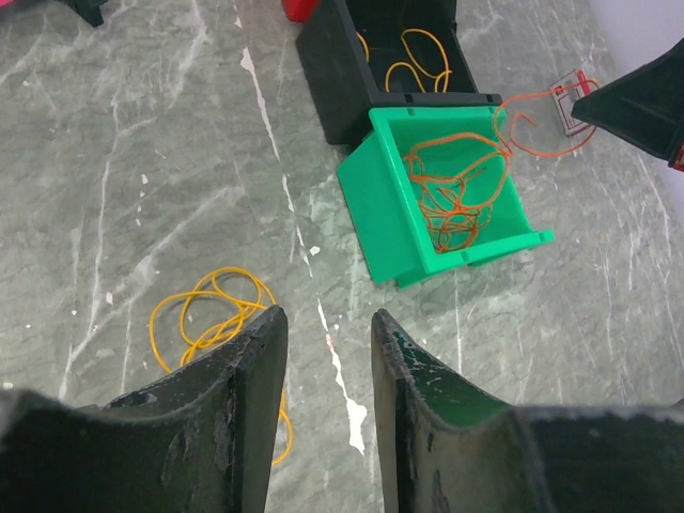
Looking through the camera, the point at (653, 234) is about 60.7 centimeters away.
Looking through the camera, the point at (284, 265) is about 33.8 centimeters away.
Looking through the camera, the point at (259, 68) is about 37.7 centimeters away.
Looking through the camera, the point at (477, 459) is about 4.3 centimeters away.
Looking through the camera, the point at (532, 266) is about 47.0 centimeters away.
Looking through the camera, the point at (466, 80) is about 43.6 centimeters away.
